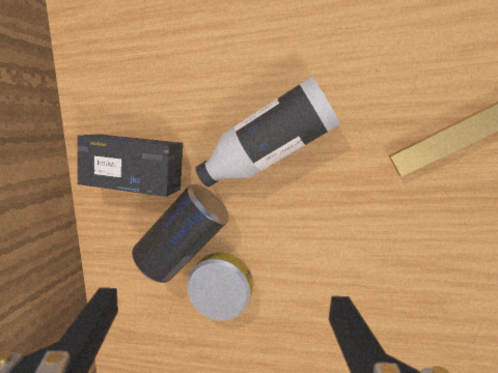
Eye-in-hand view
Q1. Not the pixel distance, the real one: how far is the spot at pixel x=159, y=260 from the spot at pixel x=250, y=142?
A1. 18.1 cm

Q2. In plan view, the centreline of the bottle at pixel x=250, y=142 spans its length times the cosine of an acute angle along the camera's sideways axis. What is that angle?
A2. 32 degrees

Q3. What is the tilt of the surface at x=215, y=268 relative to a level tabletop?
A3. 2 degrees

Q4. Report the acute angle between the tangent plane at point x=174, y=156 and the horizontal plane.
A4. 90 degrees

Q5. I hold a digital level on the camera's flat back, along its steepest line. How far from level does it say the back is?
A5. 14 degrees

